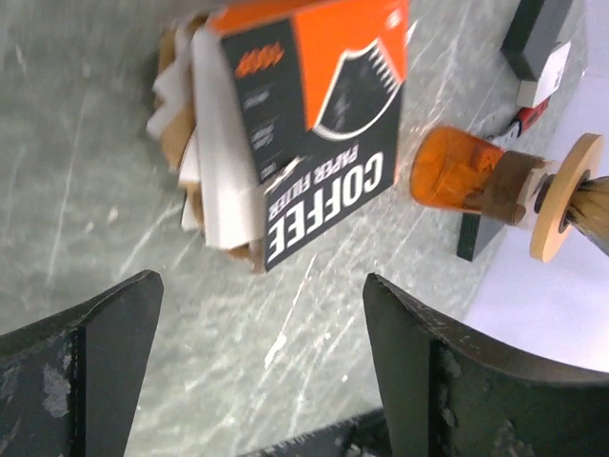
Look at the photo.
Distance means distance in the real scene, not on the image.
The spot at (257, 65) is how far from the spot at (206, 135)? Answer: About 41 mm apart.
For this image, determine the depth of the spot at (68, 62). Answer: 171 mm from the camera.
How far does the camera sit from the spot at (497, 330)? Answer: 872 mm.
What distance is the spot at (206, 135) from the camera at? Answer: Maybe 196 mm.
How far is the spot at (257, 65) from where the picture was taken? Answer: About 178 mm.
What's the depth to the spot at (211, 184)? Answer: Close to 210 mm.
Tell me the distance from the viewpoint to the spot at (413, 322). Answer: About 97 mm.
